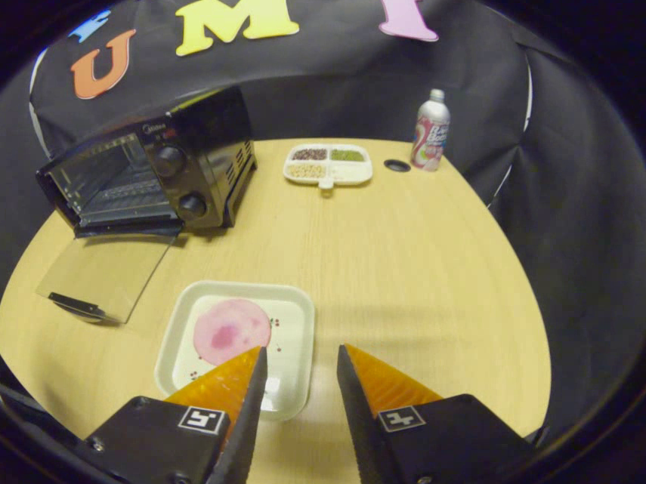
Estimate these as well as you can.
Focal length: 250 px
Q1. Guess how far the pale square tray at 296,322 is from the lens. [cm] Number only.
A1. 22

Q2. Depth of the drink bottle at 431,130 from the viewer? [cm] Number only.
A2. 37

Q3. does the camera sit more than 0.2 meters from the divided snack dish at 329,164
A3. yes

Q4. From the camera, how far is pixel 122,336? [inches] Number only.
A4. 8

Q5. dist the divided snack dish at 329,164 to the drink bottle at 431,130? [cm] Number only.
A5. 21

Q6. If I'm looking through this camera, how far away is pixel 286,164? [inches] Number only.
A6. 17

